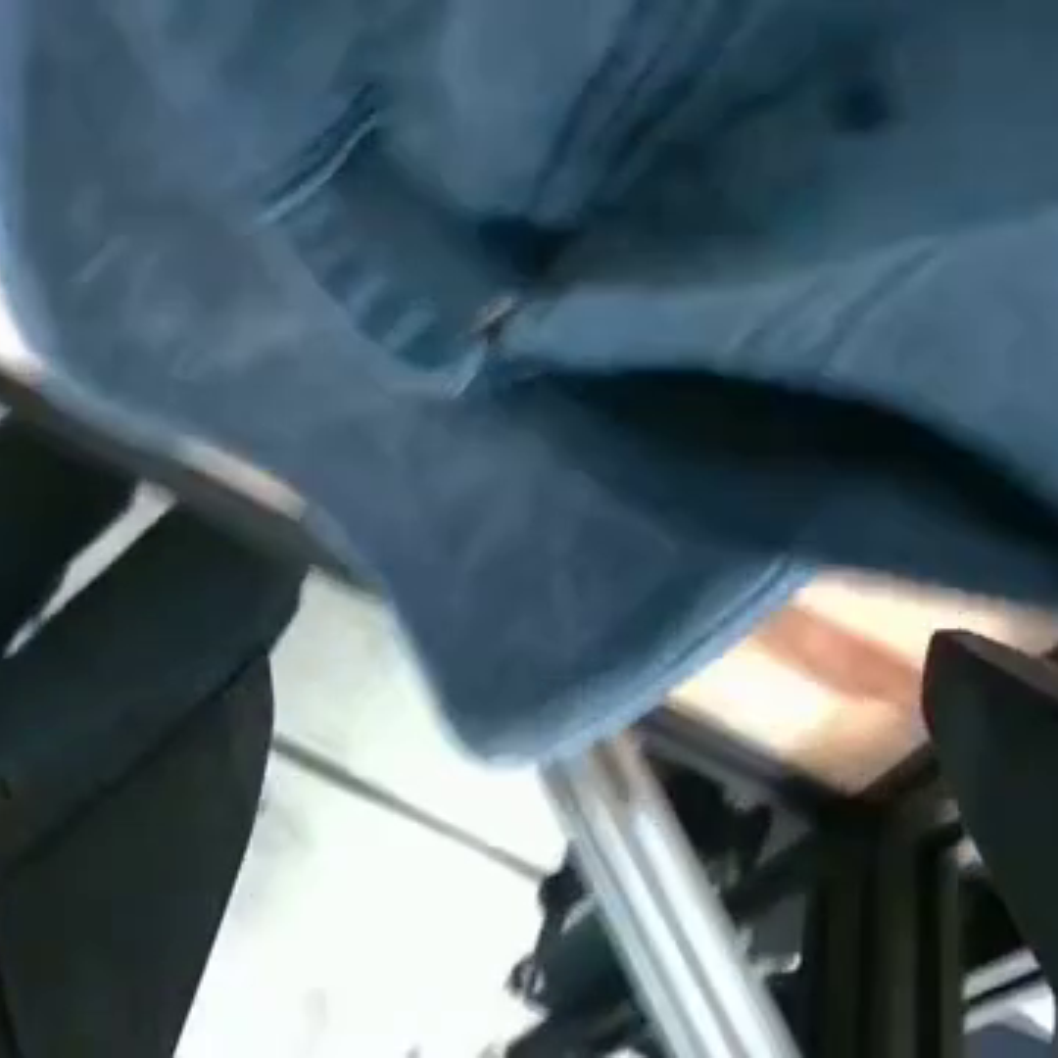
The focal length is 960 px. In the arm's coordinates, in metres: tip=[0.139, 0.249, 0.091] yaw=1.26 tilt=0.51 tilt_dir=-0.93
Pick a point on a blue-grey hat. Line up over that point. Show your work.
Blue-grey hat: pixel (653, 354)
Going straight down, the gripper lands at: (704, 427)
Error right in the image ≈ -0.007 m
Error up in the image ≈ 0.017 m
Image right, in the arm's axes = (cos(yaw), sin(yaw)) = (cos(1.26), sin(1.26)) = (0.306, 0.952)
Image up, in the arm's axes = (-sin(yaw), cos(yaw)) = (-0.952, 0.306)
Move = error right * image right + error up * image up = -0.007 * (0.306, 0.952) + 0.017 * (-0.952, 0.306) = (-0.018, -0.001) m
New position = tip + move = (0.139, 0.249) + (-0.018, -0.001) = (0.121, 0.248) m
Length of the move = sqrt((-0.018)^2 + (-0.001)^2) = 0.018 m
Already lined up (within 0.02 m)? 0.018 < 0.02, so yes
